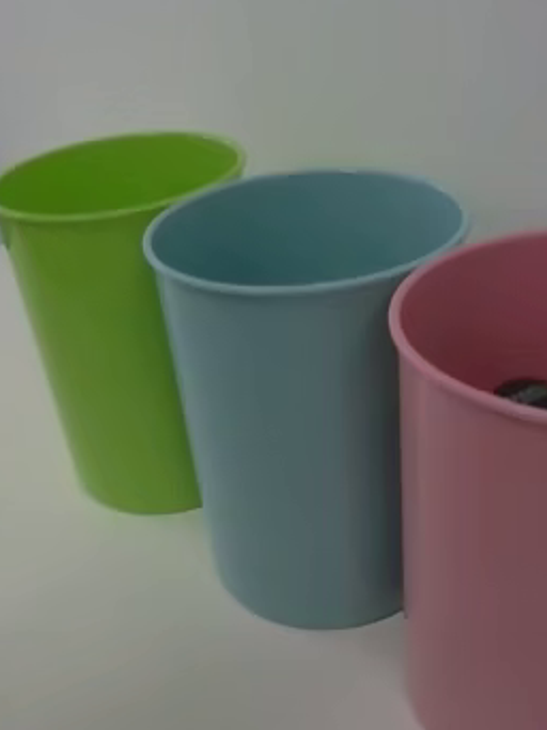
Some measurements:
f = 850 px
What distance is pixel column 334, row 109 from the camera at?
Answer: Its depth is about 64.5 cm.
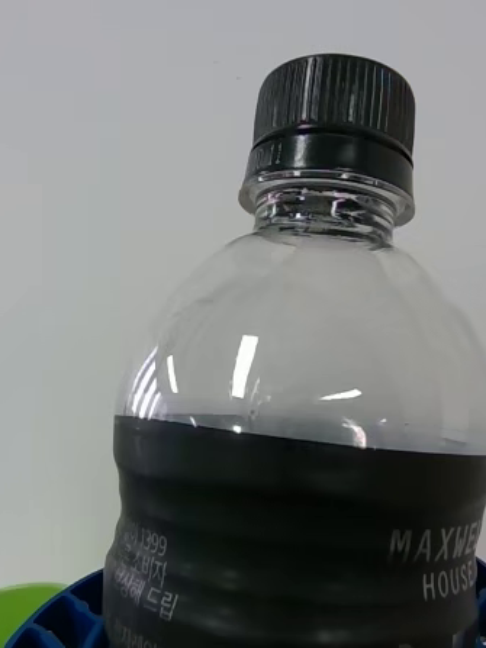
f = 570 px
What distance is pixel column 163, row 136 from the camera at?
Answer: Its depth is about 47.5 cm.
